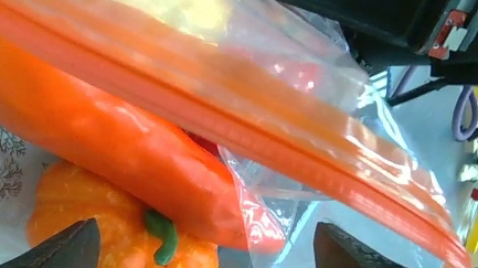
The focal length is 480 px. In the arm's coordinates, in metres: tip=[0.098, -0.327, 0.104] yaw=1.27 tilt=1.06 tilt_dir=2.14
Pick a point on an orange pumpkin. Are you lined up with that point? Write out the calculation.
Orange pumpkin: at (158, 265)
Going straight down, the gripper lands at: (116, 210)
Gap right in the picture ≈ 0.013 m
Gap up in the picture ≈ -0.023 m
Picture right, in the arm's axes = (cos(yaw), sin(yaw)) = (cos(1.27), sin(1.27)) = (0.296, 0.955)
Picture up, in the arm's axes = (-sin(yaw), cos(yaw)) = (-0.955, 0.296)
Move = gap right × picture right + gap up × picture up = 0.013 × (0.296, 0.955) + (-0.023) × (-0.955, 0.296) = (0.026, 0.006) m
Target = tip + move = (0.098, -0.327) + (0.026, 0.006) = (0.124, -0.321) m
Length of the move = √(0.026² + 0.006²) = 0.027 m
Lined up (within 0.02 m)? 0.027 ≥ 0.02, so no
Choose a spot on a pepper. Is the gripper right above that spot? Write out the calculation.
Pepper: at (70, 117)
Going straight down, the gripper lands at: (116, 210)
Gap right in the picture ≈ -0.023 m
Gap up in the picture ≈ 0.036 m
Picture right, in the arm's axes = (cos(yaw), sin(yaw)) = (cos(1.27), sin(1.27)) = (0.296, 0.955)
Picture up, in the arm's axes = (-sin(yaw), cos(yaw)) = (-0.955, 0.296)
Move = gap right × picture right + gap up × picture up = -0.023 × (0.296, 0.955) + 0.036 × (-0.955, 0.296) = (-0.041, -0.011) m
Target = tip + move = (0.098, -0.327) + (-0.041, -0.011) = (0.057, -0.338) m
Length of the move = √((-0.041)² + (-0.011)²) = 0.042 m
Lined up (within 0.02 m)? 0.042 ≥ 0.02, so no
